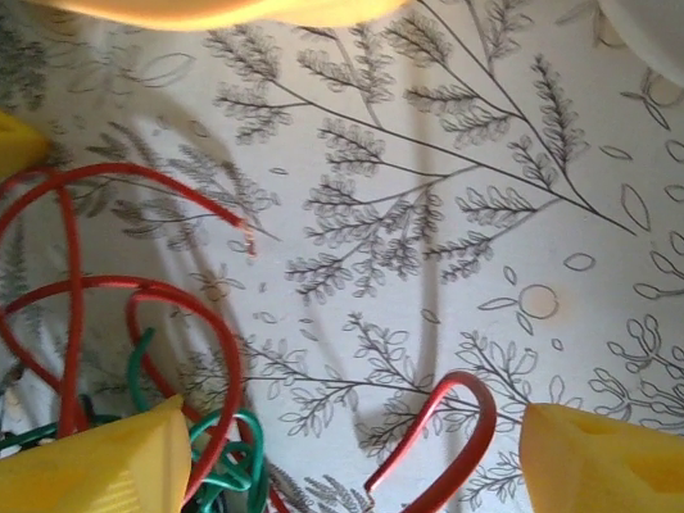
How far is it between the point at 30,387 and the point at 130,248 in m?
0.087

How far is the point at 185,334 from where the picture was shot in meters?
0.168

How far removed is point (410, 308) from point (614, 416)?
57mm

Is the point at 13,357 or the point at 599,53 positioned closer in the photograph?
the point at 599,53

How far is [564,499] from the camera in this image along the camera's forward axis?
0.243 feet

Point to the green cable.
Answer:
(227, 464)

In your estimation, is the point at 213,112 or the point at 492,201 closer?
the point at 492,201

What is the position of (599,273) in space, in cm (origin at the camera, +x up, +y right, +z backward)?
(-0.4, 6.1, -11.7)

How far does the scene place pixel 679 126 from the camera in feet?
0.343

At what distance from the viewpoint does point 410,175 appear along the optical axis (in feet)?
0.422

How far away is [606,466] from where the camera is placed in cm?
6.8

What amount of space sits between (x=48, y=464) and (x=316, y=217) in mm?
87

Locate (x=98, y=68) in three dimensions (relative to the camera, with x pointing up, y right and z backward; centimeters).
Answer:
(6.0, -7.8, -15.8)

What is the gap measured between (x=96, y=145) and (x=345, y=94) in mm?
89

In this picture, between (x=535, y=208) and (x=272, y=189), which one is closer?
(x=535, y=208)

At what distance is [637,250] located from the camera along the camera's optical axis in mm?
113

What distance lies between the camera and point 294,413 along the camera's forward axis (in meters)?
0.159

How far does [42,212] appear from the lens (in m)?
0.180
